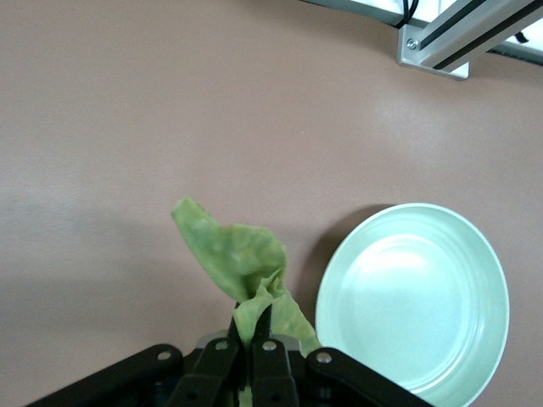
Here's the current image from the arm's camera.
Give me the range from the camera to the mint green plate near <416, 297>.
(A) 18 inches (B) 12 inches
B
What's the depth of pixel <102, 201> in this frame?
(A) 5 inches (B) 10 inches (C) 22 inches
B
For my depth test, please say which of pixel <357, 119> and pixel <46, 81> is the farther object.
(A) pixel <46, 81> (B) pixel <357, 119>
B
